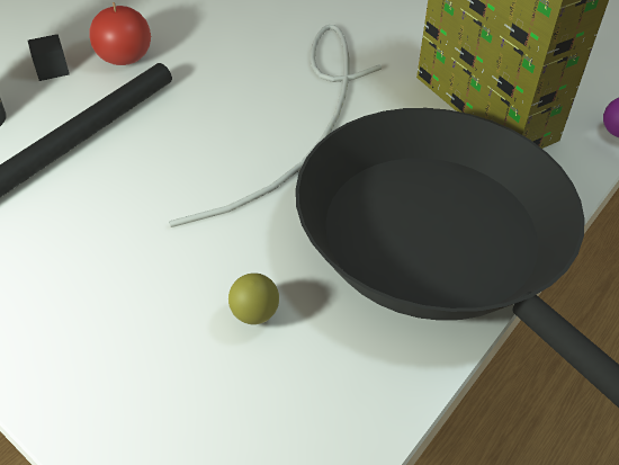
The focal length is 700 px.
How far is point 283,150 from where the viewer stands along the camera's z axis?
697mm

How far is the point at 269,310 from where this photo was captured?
535 mm

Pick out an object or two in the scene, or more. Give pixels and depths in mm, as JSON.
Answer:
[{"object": "cube", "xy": [48, 57], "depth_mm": 754}, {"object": "ball", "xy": [253, 298], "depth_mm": 529}, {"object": "hammer", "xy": [1, 180], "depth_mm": 631}, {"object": "pan", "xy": [472, 243], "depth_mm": 612}]

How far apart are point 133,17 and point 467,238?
1.420ft

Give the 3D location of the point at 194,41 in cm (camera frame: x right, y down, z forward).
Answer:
(-13.8, -22.9, 82.8)

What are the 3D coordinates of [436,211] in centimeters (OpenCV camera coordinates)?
(11.5, -2.0, 63.7)

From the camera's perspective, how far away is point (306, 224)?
57.3 centimetres

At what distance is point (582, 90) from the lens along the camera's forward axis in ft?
2.528

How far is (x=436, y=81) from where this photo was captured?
753 millimetres

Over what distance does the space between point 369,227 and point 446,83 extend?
213mm

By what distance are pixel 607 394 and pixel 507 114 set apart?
11.89 inches

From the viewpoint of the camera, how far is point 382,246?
0.608 m

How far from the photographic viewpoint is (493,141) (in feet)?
2.170

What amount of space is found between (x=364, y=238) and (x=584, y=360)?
209 mm

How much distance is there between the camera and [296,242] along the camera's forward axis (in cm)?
61.5
